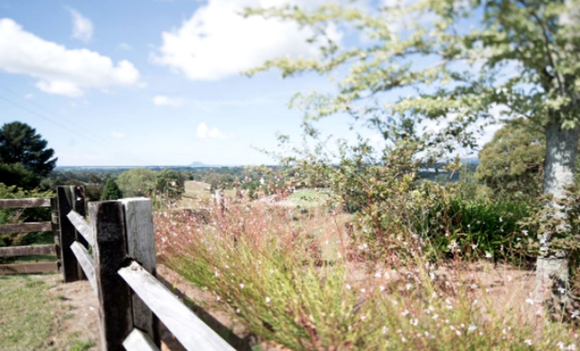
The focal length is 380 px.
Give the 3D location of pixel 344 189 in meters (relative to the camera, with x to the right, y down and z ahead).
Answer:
(0.92, 0.23, 6.39)

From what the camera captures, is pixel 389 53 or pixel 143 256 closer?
pixel 389 53

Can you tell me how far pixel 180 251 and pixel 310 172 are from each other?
8.50ft

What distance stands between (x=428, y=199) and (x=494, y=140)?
1576cm

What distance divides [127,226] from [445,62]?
8.17 feet

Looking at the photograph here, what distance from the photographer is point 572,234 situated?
156 inches

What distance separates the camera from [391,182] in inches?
229

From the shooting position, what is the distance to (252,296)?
4055 millimetres

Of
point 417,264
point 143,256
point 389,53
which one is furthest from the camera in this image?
point 417,264

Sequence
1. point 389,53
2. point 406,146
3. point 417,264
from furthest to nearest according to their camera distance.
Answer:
1. point 406,146
2. point 417,264
3. point 389,53

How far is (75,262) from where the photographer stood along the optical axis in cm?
645

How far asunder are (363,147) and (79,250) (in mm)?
4453

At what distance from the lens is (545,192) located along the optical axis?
367 cm

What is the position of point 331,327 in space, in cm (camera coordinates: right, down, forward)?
(34, 124, 311)

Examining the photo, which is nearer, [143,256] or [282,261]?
[143,256]

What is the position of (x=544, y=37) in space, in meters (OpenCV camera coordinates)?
(1.27, -0.69, 1.90)

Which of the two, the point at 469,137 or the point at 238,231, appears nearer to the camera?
the point at 469,137

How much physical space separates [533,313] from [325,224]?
2747 mm

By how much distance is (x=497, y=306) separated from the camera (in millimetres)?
3998

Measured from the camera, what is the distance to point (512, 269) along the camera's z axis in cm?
583

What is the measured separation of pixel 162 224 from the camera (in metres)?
7.48

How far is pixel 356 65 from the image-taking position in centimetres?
230

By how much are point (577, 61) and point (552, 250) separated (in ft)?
8.89
